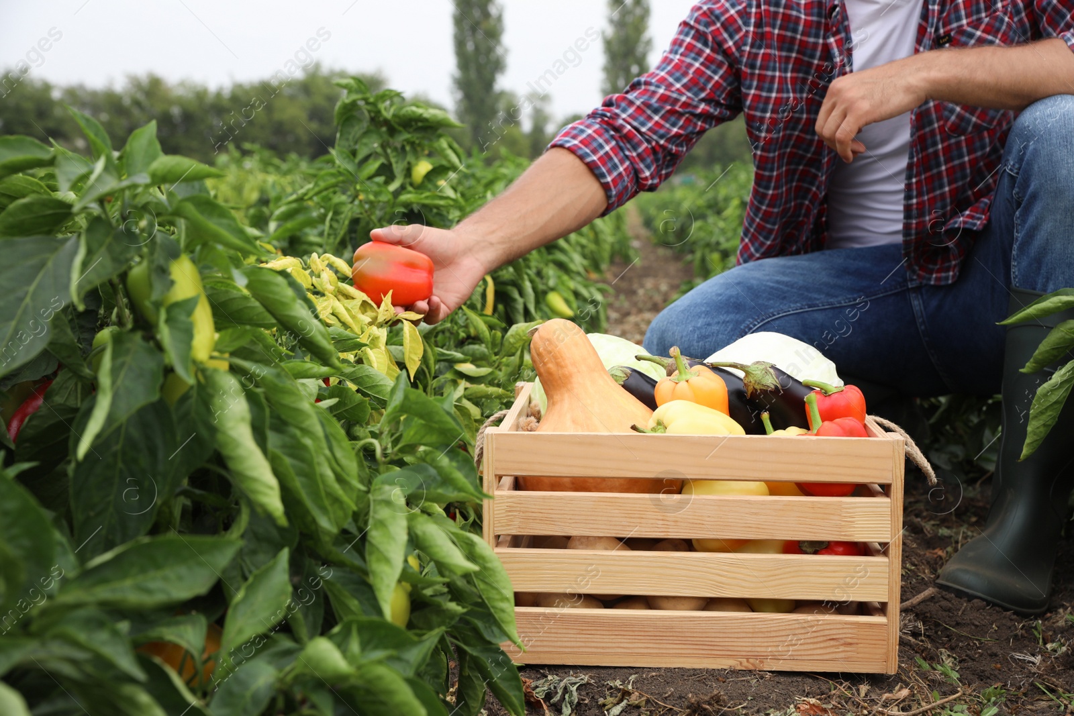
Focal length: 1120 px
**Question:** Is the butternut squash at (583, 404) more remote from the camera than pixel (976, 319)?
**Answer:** No

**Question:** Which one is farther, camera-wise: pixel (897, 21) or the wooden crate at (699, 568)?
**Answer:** Pixel (897, 21)

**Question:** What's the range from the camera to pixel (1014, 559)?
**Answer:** 49.2 inches

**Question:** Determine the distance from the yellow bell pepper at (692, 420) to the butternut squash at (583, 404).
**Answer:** 4.8 inches

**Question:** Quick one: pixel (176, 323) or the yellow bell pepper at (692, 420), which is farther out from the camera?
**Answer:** The yellow bell pepper at (692, 420)

